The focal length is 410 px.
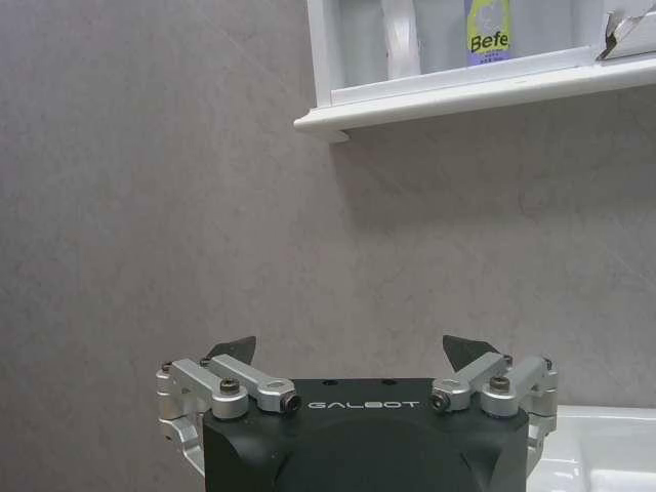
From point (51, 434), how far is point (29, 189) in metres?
0.474

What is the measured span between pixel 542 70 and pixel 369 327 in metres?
0.368

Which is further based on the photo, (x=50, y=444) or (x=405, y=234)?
(x=50, y=444)

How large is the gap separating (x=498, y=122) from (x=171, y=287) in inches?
21.17

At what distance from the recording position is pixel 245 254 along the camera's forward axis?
0.610 meters

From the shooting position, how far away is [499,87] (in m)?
0.379

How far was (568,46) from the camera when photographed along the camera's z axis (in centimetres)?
45.1

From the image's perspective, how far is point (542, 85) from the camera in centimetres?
36.9

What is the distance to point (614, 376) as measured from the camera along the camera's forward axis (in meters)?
0.488

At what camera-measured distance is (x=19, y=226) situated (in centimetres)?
73.1

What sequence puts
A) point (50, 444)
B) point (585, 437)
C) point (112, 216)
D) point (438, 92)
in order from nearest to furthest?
point (438, 92) < point (585, 437) < point (112, 216) < point (50, 444)

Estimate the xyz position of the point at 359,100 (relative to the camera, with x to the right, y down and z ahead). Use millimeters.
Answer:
(32, -161, 432)

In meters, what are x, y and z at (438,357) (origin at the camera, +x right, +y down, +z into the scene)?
(0.148, 0.144, 0.547)

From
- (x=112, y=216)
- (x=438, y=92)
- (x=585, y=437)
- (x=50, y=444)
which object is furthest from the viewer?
(x=50, y=444)

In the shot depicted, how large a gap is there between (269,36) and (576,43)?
1.262ft

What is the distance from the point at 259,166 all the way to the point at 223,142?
6.9cm

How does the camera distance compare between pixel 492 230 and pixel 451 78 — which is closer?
pixel 451 78

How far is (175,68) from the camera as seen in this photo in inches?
23.82

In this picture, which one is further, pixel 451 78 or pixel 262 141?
pixel 262 141

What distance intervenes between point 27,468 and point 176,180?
27.37 inches

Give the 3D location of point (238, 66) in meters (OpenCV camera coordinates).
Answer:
(-0.132, -0.267, 0.579)

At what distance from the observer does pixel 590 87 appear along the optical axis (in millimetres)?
367

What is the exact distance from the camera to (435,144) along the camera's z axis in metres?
0.510
